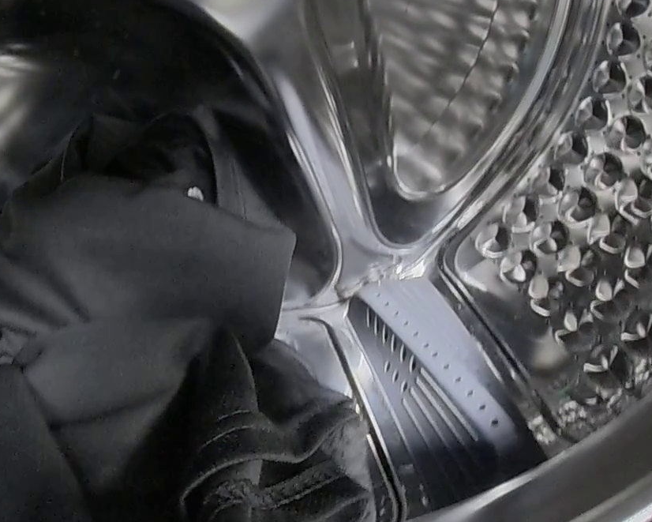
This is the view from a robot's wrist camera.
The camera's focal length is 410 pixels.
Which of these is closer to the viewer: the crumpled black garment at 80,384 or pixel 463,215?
crumpled black garment at 80,384
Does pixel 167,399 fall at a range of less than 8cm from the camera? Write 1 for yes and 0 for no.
0
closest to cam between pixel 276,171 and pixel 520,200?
pixel 276,171
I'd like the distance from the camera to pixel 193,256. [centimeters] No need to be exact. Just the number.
14
